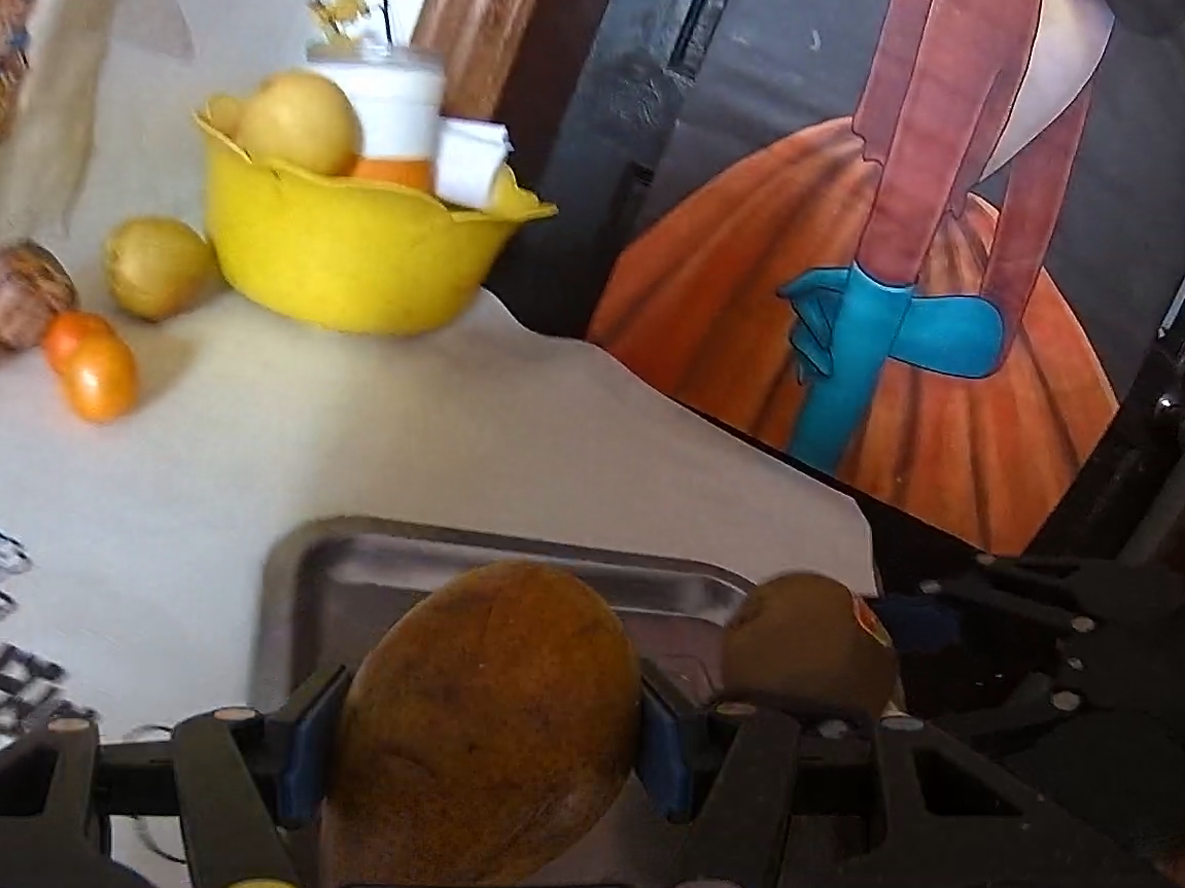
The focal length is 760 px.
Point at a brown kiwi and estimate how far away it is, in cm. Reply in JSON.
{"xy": [486, 722], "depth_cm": 10.9}
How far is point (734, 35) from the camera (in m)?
0.592
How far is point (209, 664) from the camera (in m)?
0.209
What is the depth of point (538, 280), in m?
0.757
